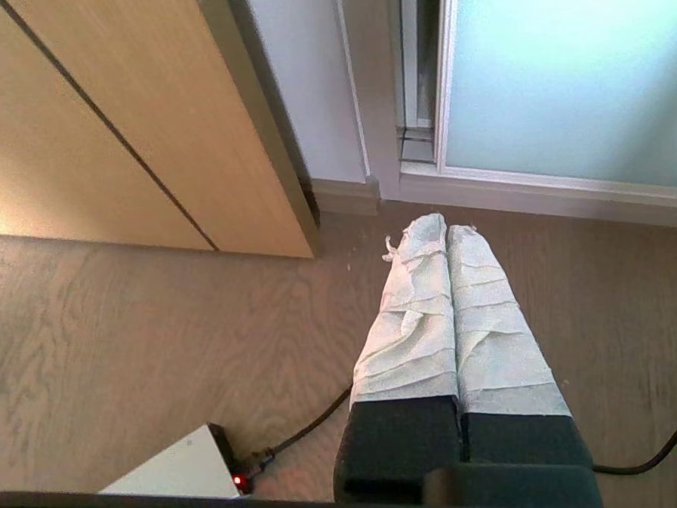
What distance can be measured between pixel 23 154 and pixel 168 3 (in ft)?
1.125

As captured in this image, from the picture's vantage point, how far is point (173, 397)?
2.315 feet

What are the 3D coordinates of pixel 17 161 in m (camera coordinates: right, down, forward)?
(-0.378, -0.110, 0.628)

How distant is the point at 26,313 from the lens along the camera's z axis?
31.46 inches

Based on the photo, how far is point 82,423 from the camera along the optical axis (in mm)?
705

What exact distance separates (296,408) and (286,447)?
0.050 meters

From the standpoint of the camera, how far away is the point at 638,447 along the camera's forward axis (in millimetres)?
585

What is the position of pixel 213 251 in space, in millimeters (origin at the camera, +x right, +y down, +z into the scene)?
(-195, -3, 810)

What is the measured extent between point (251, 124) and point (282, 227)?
21.6cm

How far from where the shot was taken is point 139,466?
669mm

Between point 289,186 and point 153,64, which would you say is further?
point 289,186

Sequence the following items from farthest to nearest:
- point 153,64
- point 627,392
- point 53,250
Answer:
point 53,250, point 627,392, point 153,64

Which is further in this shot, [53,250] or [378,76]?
[53,250]

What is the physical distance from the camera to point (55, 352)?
2.500 ft

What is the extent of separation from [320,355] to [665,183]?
1.828 ft

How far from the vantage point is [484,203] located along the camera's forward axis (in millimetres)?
747

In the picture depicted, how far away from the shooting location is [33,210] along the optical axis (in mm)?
755
